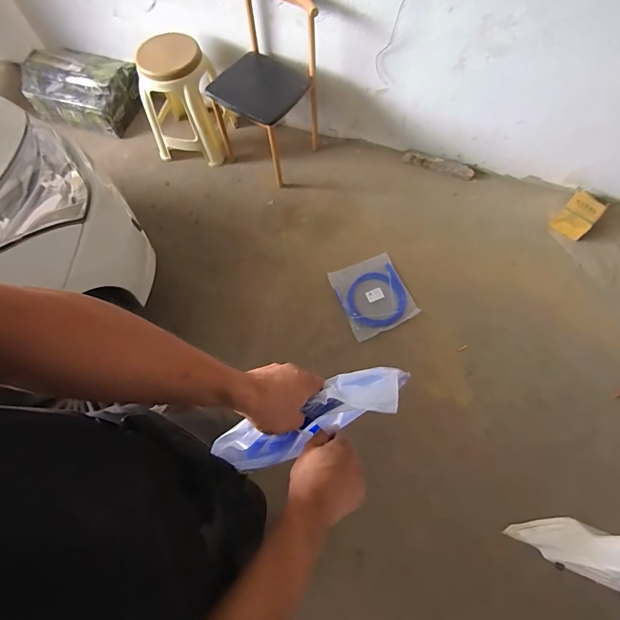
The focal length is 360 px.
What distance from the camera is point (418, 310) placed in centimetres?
149.8

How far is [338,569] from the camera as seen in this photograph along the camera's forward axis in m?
1.150

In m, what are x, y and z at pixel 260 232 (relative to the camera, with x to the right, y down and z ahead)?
(-0.233, -0.367, 1.707)

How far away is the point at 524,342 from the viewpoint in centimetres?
142.6

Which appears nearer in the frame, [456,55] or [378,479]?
[378,479]

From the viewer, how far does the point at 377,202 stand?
170.1cm

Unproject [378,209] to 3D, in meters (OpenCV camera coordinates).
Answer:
(0.319, -0.465, 1.680)

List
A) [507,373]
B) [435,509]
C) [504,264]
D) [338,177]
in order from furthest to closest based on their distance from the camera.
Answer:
[338,177], [504,264], [507,373], [435,509]

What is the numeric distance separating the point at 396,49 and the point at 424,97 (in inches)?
8.75

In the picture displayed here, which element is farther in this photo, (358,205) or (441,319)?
(358,205)

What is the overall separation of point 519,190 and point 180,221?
1.624 metres

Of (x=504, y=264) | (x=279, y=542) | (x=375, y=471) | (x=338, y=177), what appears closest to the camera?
(x=279, y=542)

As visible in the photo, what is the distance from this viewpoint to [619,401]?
4.471 feet

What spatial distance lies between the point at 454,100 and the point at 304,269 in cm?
94.1

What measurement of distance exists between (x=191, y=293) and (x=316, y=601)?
132.2cm

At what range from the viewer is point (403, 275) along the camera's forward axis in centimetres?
154.7

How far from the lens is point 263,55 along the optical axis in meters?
1.559

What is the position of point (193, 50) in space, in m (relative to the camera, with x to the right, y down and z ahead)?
(-0.474, -1.056, 1.463)

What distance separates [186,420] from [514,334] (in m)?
1.315

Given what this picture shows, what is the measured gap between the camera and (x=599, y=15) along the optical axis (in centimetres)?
113.2

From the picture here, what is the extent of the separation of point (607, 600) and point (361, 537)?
705mm

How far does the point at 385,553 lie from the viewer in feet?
3.732
